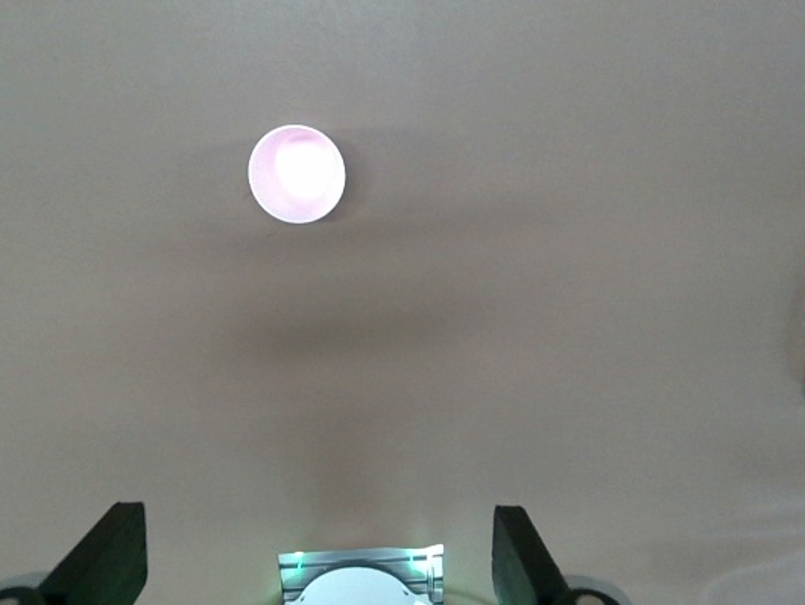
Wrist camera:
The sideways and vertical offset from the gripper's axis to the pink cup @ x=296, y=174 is 46 mm left and 137 mm up.
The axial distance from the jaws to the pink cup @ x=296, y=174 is 368 mm.
